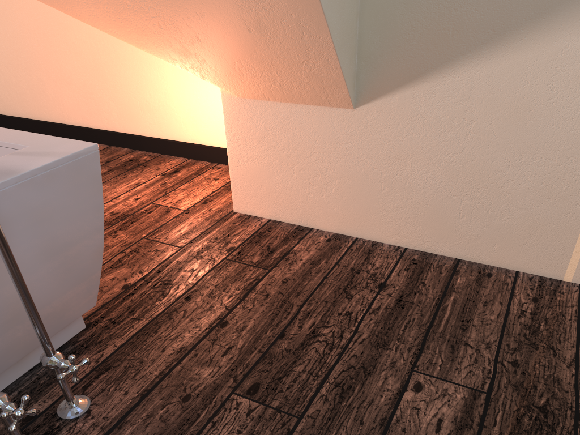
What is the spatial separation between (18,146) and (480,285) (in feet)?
5.04

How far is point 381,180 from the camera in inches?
76.9

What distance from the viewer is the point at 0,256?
1.13 m

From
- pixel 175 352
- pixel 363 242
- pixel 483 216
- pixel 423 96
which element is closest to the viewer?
pixel 175 352

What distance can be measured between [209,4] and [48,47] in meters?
2.06

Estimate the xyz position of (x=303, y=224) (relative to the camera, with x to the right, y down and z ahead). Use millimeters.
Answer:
(60, -58, 2248)

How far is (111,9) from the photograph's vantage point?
1.79 metres

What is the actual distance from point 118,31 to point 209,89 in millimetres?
883

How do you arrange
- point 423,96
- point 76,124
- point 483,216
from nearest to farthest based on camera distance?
1. point 423,96
2. point 483,216
3. point 76,124

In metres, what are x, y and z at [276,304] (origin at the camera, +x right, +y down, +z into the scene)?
(-0.05, 0.23, 1.76)

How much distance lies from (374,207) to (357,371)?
2.54 ft

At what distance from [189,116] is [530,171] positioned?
6.33 feet

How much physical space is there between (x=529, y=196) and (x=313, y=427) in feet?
3.53

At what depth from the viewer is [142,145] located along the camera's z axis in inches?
125

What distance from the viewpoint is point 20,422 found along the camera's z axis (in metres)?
1.35

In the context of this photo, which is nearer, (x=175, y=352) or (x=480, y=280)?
(x=175, y=352)

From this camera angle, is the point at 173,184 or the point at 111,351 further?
the point at 173,184

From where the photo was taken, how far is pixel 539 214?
174 centimetres

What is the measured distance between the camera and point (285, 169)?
213cm

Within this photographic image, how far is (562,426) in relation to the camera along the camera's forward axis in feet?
4.24

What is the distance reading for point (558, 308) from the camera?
1.69 m

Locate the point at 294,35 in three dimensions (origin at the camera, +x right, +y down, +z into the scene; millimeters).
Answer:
(14, -641, 1596)

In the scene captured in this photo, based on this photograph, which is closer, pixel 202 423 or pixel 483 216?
pixel 202 423
